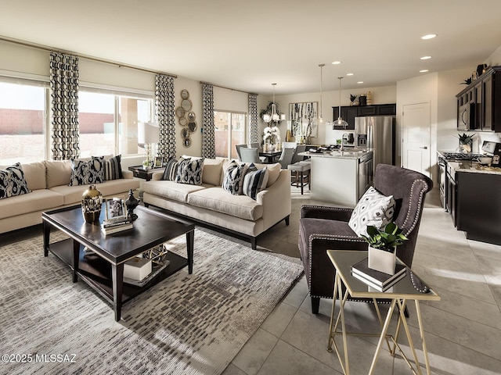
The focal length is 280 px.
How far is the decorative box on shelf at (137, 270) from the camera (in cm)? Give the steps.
Opposite edges: (123, 268), (152, 268)
True size ≈ 22.1 cm
Size in pixels = 152 − 123 = 29 px
Depth = focal length × true size ÷ size in pixels = 280 × 22.1 ÷ 29 = 213.4 cm
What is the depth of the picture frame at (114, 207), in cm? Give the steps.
Opposite edges: (116, 197), (116, 220)
True size ≈ 20.7 cm
Size in pixels = 220 − 197 = 23 px
Depth = focal length × true size ÷ size in pixels = 280 × 20.7 ÷ 23 = 252.0 cm
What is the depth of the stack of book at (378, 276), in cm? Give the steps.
Opposite edges: (350, 274), (404, 275)
True size ≈ 26.4 cm
Size in pixels = √((404 − 350)² + (275 − 274)²) = 54 px
Depth = focal length × true size ÷ size in pixels = 280 × 26.4 ÷ 54 = 136.9 cm
